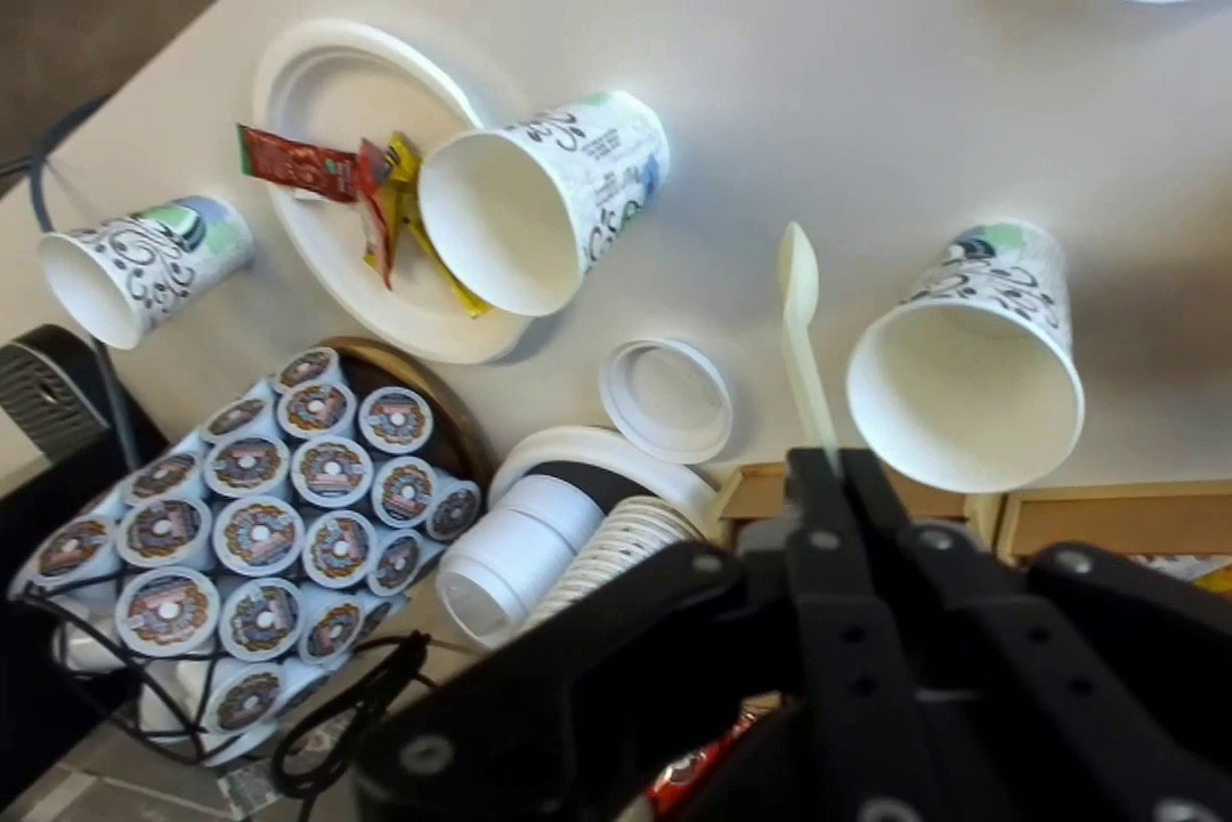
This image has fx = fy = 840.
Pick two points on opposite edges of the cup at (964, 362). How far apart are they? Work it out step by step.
Physical size ≈ 8.9 cm
Edge pixels: (845, 380), (1072, 346)
Size in the image = √((1072 - 845)² + (380 - 346)²) = 230 px
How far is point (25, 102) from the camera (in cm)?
229.5
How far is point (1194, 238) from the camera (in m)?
0.36
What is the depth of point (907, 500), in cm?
46.7
